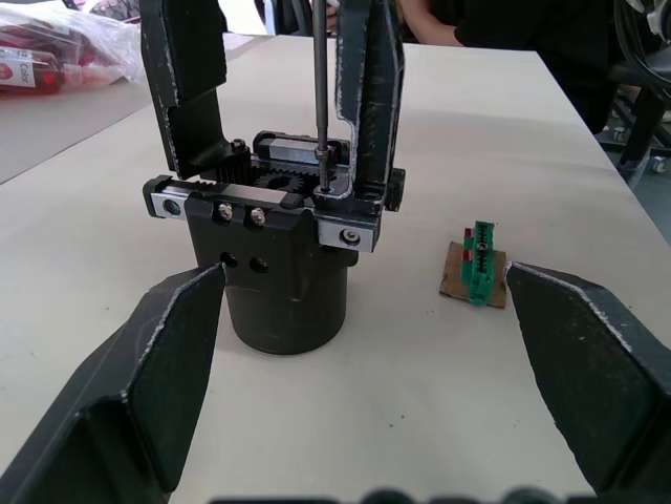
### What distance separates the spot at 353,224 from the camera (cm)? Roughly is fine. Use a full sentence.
The image puts the spot at 353,224 at a depth of 12 cm.

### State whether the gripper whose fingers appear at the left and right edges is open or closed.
The gripper is open, with its fingers spread apart.

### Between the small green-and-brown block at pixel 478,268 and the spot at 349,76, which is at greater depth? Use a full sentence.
Between the spot at 349,76 and the small green-and-brown block at pixel 478,268, the one that lies farther from the camera is the small green-and-brown block at pixel 478,268.

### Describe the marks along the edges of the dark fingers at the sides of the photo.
The edges have pale scuffs where the dark finish looks worn.

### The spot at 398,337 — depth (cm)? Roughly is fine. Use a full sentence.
The camera is separated from the spot at 398,337 by 17 cm.

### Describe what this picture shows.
A black mechanical device with metal parts stands on a white table near a small green connector-like piece on a brown square, with two dark gripper fingers in the foreground and a plastic bag of red items in the background.

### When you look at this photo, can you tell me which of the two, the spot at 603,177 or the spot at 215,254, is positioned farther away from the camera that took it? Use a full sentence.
Given the spot at 603,177 and the spot at 215,254, the farther one from the lens is the spot at 603,177.

